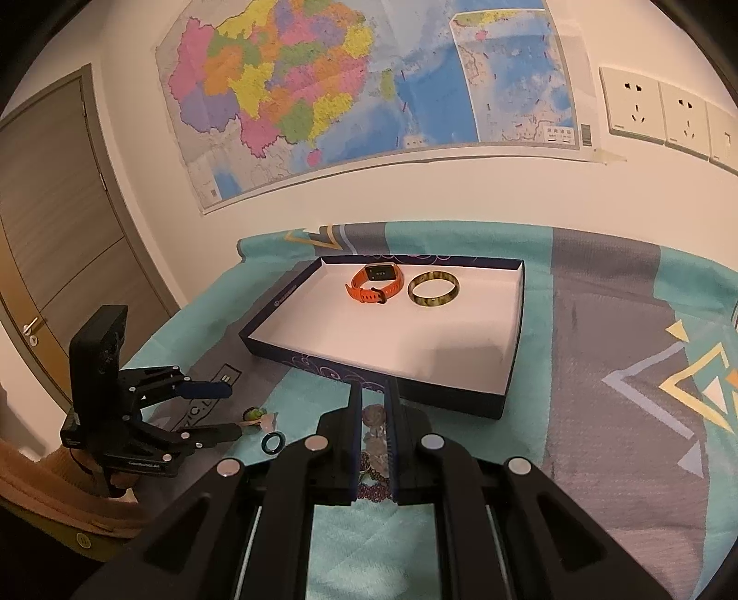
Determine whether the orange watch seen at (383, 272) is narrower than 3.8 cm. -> no
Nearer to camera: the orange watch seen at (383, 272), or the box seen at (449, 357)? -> the box
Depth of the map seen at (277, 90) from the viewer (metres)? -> 0.358 m
